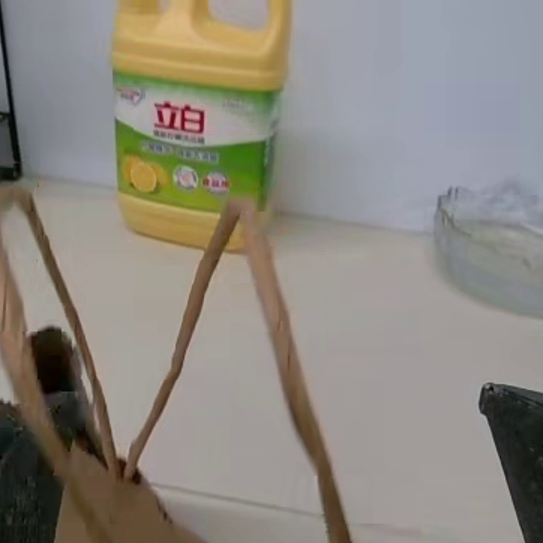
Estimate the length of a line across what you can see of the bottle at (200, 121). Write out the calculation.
Real size ≈ 14.6 cm
Opposite edges: (116, 121), (276, 121)
Size in the image = 276 - 116 = 160 px
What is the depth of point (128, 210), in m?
0.58
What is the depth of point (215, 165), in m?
0.54
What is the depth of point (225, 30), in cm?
49.2
